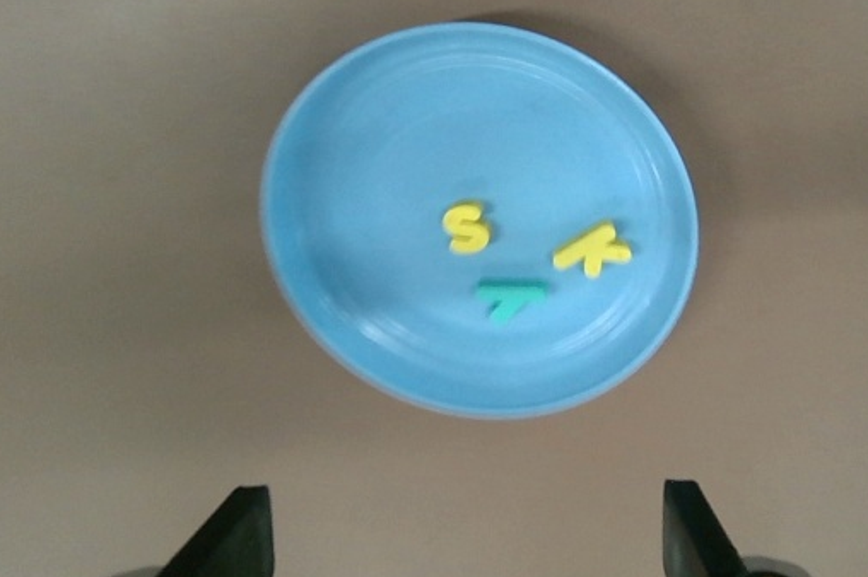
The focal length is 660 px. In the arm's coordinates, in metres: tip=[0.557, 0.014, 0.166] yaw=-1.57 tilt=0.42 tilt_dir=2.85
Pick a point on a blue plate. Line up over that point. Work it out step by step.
Blue plate: pixel (371, 152)
Going straight down, the gripper lands at: (532, 212)
Gap right in the image ≈ -0.073 m
Gap up in the image ≈ 0.028 m
Image right, in the arm's axes = (cos(yaw), sin(yaw)) = (cos(-1.57), sin(-1.57)) = (0.001, -1.000)
Image up, in the arm's axes = (-sin(yaw), cos(yaw)) = (1.000, 0.001)
Move = gap right × image right + gap up × image up = -0.073 × (0.001, -1.000) + 0.028 × (1.000, 0.001) = (0.028, 0.073) m
Goal = tip + move = (0.557, 0.014) + (0.028, 0.073) = (0.585, 0.087) m
Length of the move = √(0.028² + 0.073²) = 0.078 m
Lined up before the move (within 0.02 m)? 0.078 ≥ 0.02, so no
